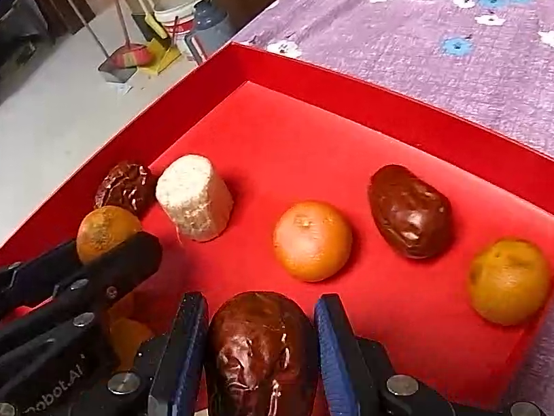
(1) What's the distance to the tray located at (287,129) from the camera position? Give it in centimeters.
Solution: 24.4 cm
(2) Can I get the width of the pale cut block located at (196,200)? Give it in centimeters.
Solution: 3.1 cm
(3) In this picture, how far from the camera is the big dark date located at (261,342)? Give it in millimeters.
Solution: 101 mm
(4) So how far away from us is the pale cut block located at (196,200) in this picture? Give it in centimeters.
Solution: 19.5 cm
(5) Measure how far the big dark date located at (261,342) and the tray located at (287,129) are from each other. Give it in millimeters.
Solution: 163 mm
